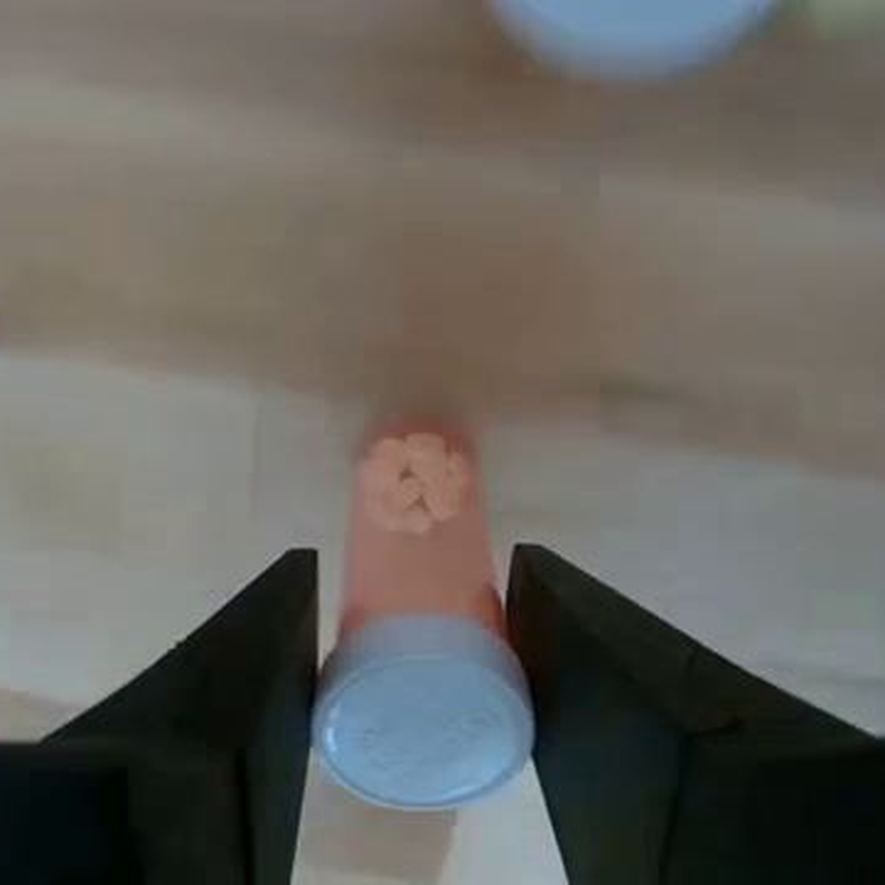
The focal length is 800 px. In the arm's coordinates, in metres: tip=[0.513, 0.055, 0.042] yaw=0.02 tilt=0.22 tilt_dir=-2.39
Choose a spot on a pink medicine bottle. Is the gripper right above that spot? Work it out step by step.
Pink medicine bottle: pixel (419, 709)
Where the gripper would land: (404, 583)
Offset right in the picture ≈ 0.003 m
Offset up in the picture ≈ 0.002 m
Picture right, in the arm's axes = (cos(yaw), sin(yaw)) = (cos(0.02), sin(0.02)) = (1.000, 0.020)
Picture up, in the arm's axes = (-sin(yaw), cos(yaw)) = (-0.020, 1.000)
Move = offset right × picture right + offset up × picture up = 0.003 × (1.000, 0.020) + 0.002 × (-0.020, 1.000) = (0.003, 0.002) m
Target = tip + move = (0.513, 0.055) + (0.003, 0.002) = (0.516, 0.057) m
Length of the move = √(0.003² + 0.002²) = 0.004 m
Lined up (within 0.02 m)? 0.004 < 0.02, so yes
